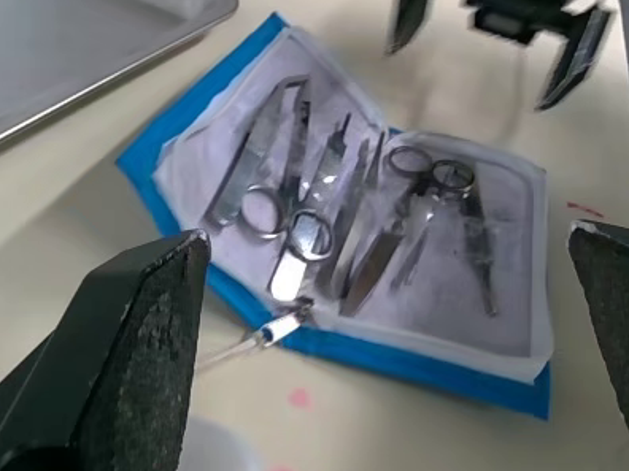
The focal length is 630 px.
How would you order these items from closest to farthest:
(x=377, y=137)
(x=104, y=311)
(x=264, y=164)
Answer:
(x=104, y=311)
(x=264, y=164)
(x=377, y=137)

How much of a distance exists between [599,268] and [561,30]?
279 mm

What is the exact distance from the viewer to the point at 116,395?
0.066 meters

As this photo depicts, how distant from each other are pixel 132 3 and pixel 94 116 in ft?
0.466

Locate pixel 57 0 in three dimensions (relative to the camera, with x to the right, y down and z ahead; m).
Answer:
(-0.163, -0.149, 0.388)

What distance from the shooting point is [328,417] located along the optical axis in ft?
0.677

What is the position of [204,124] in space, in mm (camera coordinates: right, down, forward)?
(-41, -42, 233)

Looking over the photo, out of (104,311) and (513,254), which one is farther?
(513,254)

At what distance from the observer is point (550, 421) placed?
22.2 centimetres

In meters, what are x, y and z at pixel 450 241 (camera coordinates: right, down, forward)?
(0.061, 0.003, 0.281)

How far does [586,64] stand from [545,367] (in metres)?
0.180

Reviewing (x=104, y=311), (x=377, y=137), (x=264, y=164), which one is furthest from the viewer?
(x=377, y=137)

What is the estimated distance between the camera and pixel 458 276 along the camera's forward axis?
0.869 feet

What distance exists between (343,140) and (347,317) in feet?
0.341

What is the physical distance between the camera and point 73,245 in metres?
0.238

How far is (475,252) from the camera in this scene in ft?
0.911

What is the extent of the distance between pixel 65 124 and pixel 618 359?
266mm

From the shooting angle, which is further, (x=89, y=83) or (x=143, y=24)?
(x=143, y=24)

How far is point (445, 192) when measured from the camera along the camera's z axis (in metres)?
0.308

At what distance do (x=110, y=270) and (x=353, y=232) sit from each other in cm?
19.5

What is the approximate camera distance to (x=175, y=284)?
0.088m

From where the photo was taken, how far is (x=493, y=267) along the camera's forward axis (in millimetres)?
274
